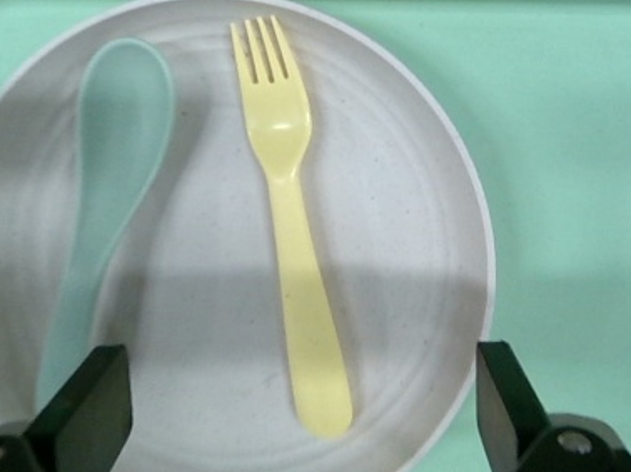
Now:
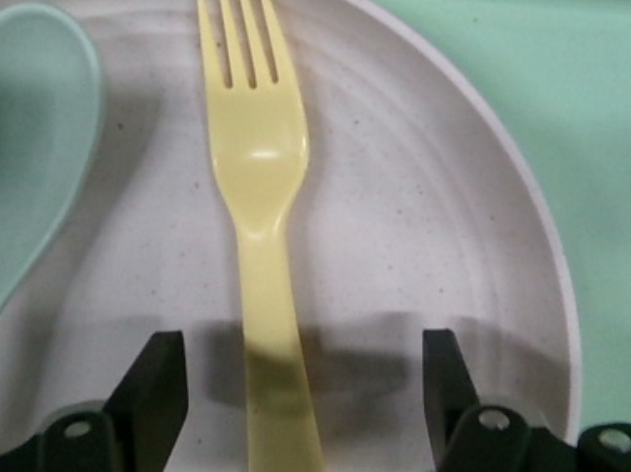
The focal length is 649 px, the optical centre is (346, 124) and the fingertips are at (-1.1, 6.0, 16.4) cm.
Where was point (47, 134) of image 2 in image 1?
[139, 124]
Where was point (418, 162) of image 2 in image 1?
[386, 125]
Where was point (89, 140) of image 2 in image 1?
[166, 126]
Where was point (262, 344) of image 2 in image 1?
[289, 253]
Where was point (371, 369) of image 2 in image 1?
[364, 266]
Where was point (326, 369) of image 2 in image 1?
[333, 267]
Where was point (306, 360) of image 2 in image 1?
[319, 264]
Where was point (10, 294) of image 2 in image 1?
[124, 228]
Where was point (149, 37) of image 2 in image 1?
[199, 53]
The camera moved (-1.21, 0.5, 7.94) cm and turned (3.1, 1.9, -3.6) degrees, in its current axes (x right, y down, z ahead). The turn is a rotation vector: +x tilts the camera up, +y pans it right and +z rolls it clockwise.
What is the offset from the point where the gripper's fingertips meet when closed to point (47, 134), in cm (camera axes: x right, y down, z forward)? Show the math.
Same point in image 1: (139, 124)
Lens distortion: small
With the camera's turn undone = (139, 124) rotated by (-3.1, -1.9, 3.6) degrees = (114, 145)
Parallax in x = 114 - 47 = 67 px
Pixels from centre = 114 - 346 = -232 px
Depth = (focal length · move right - pixels from centre · move ahead) / parallax = (649 · (-1.21) - (-232) · 7.94) / 67 = (-785.29 - (-1842.08)) / 67 = 1056.79 / 67 = 15.8 cm
Right of the camera = (x - centre x) · depth / focal length = (47 - 346) · 15.8 / 649 = -7.3 cm
Down from the camera = (y - centre y) · depth / focal length = (134 - 124) · 15.8 / 649 = 0.2 cm
From the fingertips = (right, down, depth) - fingertips = (-7.3, 0.2, 15.8) - (-1.1, 6.0, 16.4) = (-6.2, -5.8, -0.6) cm
Between the fingers? no
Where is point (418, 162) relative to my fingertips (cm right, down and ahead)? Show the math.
Same point in image 1: (386, 125)
Lens distortion: small
With the camera's turn undone = (386, 125) rotated by (-3.1, -1.9, 3.6) degrees = (363, 162)
Parallax in x = 363 - 418 = -55 px
Pixels from centre = 363 - 346 = 17 px
Depth = (focal length · move right - pixels from centre · move ahead) / parallax = (649 · (-1.21) - 17 · 7.94) / (-55) = (-785.29 - 134.98) / (-55) = -920.27 / (-55) = 16.7 cm
Right of the camera = (x - centre x) · depth / focal length = (418 - 346) · 16.7 / 649 = 1.9 cm
Down from the camera = (y - centre y) · depth / focal length = (162 - 124) · 16.7 / 649 = 1.0 cm
From the fingertips = (right, down, depth) - fingertips = (1.9, 1.0, 16.7) - (-1.1, 6.0, 16.4) = (3.0, -5.0, 0.3) cm
Between the fingers? no
